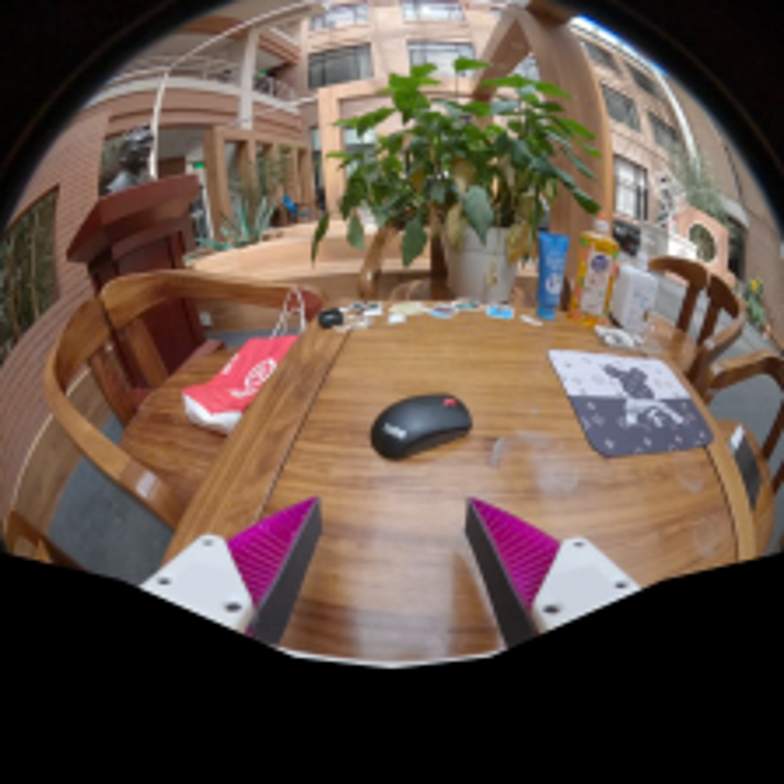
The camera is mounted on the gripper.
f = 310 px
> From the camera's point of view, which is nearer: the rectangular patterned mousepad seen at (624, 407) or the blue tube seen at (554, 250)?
The rectangular patterned mousepad
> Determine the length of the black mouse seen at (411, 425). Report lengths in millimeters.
93 millimeters
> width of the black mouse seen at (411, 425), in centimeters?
4.6 centimeters
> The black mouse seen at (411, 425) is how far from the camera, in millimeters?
274 millimeters
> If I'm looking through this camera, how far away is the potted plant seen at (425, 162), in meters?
0.687 meters
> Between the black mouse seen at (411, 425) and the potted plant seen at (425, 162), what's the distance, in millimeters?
799 millimeters
